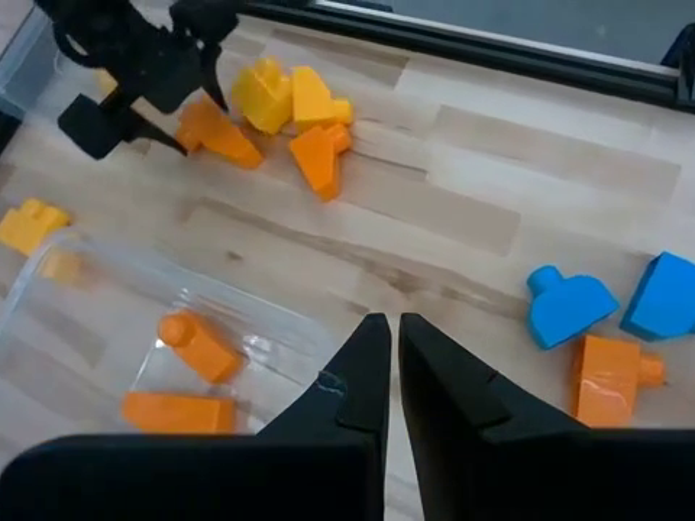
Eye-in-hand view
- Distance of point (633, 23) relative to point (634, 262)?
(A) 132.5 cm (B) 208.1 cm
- (A)
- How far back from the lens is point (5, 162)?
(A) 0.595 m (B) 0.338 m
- (A)
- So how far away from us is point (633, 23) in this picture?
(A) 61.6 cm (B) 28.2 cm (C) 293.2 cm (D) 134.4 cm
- (D)
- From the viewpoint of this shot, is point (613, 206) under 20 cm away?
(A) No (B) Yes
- (A)
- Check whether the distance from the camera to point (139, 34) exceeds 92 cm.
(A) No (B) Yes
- (A)
